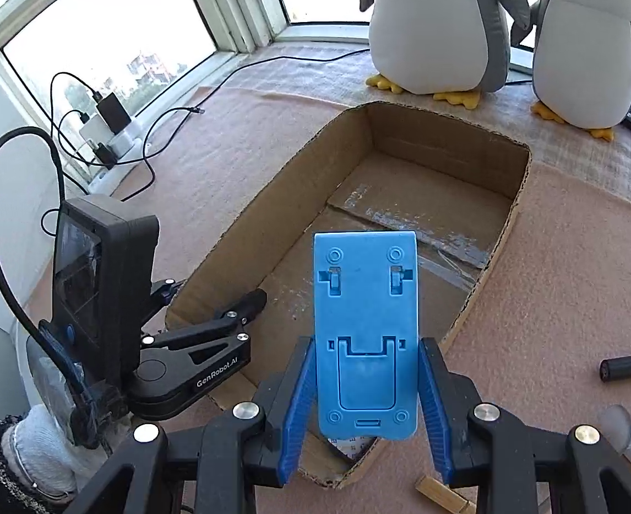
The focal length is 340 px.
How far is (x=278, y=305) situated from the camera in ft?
0.893

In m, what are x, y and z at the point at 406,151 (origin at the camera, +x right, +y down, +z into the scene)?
(0.084, -0.101, 0.306)

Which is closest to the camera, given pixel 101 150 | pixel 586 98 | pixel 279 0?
pixel 586 98

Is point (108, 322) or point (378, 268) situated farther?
point (108, 322)

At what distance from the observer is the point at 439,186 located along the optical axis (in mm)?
284

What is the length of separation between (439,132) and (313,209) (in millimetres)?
131

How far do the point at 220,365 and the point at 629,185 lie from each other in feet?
1.286

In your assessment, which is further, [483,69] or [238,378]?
[483,69]

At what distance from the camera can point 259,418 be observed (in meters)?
0.075

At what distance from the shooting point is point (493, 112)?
32.6cm

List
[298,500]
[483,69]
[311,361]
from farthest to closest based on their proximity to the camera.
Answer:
[483,69] > [298,500] > [311,361]

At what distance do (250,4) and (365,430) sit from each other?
70.8cm

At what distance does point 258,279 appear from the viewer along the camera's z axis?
0.948ft

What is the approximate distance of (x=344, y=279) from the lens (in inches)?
4.47

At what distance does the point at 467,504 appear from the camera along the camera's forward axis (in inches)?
5.97

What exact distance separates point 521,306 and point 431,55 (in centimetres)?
28.3

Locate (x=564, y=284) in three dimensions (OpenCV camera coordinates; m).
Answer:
(0.188, 0.021, 0.208)

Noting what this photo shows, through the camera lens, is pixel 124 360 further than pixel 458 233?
No

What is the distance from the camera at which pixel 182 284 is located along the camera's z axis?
0.263 m

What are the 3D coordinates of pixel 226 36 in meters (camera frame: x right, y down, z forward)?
(-0.201, -0.450, 0.583)

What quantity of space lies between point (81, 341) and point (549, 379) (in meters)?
0.283

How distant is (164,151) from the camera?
0.487 metres
